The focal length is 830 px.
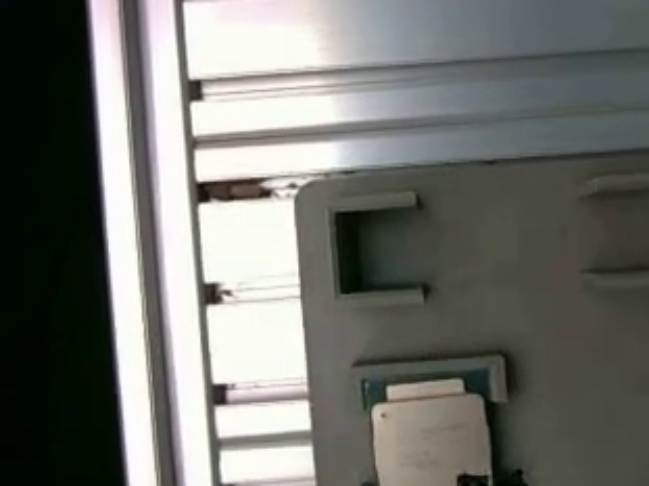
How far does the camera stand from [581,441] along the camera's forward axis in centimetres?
30.8

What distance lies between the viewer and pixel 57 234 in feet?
3.983

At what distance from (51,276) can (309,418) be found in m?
0.963

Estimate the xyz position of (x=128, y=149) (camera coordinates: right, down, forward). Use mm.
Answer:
(-75, -36, 334)

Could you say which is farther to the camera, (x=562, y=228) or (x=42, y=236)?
(x=42, y=236)

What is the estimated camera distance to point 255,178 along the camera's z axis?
1.097 ft

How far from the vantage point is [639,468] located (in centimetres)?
30.5

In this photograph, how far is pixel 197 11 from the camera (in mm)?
331

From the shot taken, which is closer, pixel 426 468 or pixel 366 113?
pixel 426 468

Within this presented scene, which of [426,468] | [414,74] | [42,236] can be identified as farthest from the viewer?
[42,236]

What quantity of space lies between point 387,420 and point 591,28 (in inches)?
6.68

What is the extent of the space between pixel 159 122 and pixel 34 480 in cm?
102.6

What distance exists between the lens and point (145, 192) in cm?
33.7

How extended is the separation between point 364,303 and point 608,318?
0.098 m

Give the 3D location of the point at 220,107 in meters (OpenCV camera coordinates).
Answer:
(-0.040, -0.053, 0.331)

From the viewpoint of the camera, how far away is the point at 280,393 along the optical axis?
331 millimetres

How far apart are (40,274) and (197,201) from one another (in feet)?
3.109

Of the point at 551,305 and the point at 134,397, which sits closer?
the point at 551,305

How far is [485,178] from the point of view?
1.023 feet

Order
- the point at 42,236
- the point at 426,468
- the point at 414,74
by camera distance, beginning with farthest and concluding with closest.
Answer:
the point at 42,236 > the point at 414,74 > the point at 426,468

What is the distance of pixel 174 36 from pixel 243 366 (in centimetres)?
13.1

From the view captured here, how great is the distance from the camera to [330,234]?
281 mm

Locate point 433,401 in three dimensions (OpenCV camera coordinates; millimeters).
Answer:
(40, 58, 300)
